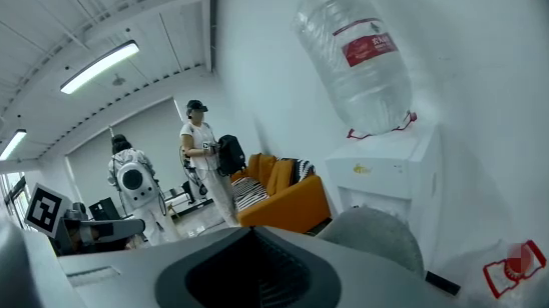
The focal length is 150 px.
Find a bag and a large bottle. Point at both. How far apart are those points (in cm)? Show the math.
Bag: pixel (230, 152), depth ~ 156.5 cm
Large bottle: pixel (349, 44), depth ~ 29.0 cm
Gap across the image ~ 53.7 cm
Depth gap = 156.5 - 29.0 = 127.5 cm
Total distance = sqrt(gap across the image**2 + depth gap**2) = sqrt(53.7**2 + 127.5**2) = 138.3 cm
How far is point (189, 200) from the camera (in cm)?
293.7
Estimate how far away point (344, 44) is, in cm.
29.8
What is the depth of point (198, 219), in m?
2.459
